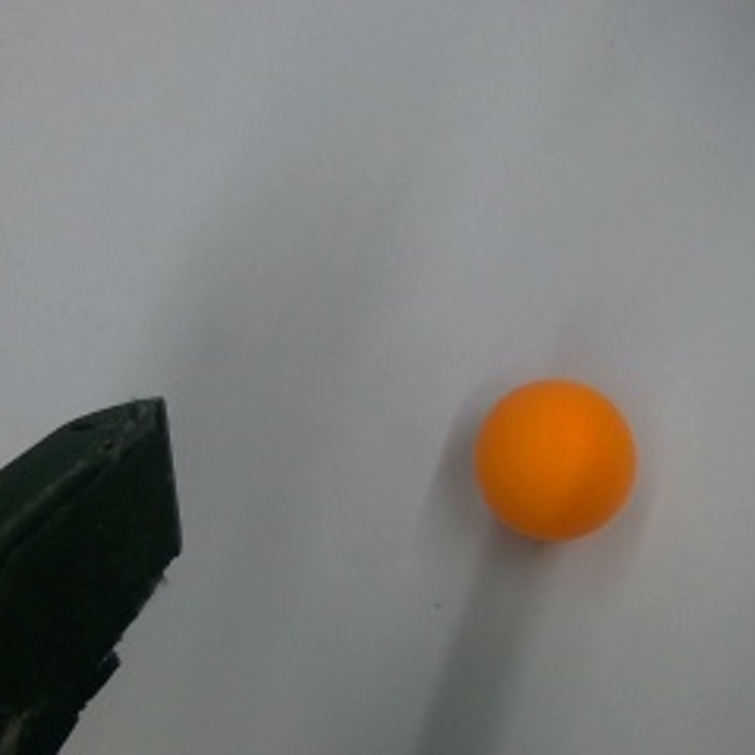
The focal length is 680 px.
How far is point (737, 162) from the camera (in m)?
0.208
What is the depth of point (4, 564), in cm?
5.6
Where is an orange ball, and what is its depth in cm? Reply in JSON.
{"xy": [555, 438], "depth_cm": 15.3}
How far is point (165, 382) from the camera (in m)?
0.208
